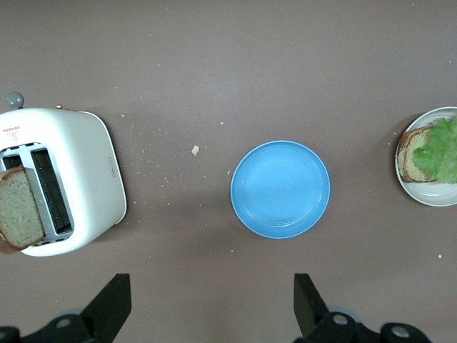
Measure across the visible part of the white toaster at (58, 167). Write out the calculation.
Physical size ~ 20.9 cm
Opposite edges: (43, 109), (80, 247)
Size in the image = sqrt((80 - 43)**2 + (247 - 109)**2) = 143 px
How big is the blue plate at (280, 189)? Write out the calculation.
Physical size ~ 19.7 cm
Opposite edges: (230, 189), (329, 189)
Size in the image = 329 - 230 = 99 px
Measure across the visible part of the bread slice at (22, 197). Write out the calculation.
Physical size ~ 11.6 cm
Opposite edges: (22, 166), (22, 249)
Size in the image = 249 - 166 = 83 px
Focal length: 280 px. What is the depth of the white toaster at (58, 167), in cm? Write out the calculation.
Distance from the camera = focal length * physical size / size in the image = 280 * 20.9 / 143 = 40.9 cm
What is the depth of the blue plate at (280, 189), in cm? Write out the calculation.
Distance from the camera = focal length * physical size / size in the image = 280 * 19.7 / 99 = 55.7 cm
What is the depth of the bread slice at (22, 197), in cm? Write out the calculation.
Distance from the camera = focal length * physical size / size in the image = 280 * 11.6 / 83 = 39.1 cm
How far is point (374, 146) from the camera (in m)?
0.56
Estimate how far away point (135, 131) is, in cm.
54.9
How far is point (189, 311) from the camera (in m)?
0.61
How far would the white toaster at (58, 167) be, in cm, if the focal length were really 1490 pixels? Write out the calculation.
Distance from the camera = focal length * physical size / size in the image = 1490 * 20.9 / 143 = 217.8 cm
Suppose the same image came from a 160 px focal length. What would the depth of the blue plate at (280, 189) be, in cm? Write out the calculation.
Distance from the camera = focal length * physical size / size in the image = 160 * 19.7 / 99 = 31.8 cm
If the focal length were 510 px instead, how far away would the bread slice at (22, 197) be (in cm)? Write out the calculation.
Distance from the camera = focal length * physical size / size in the image = 510 * 11.6 / 83 = 71.3 cm
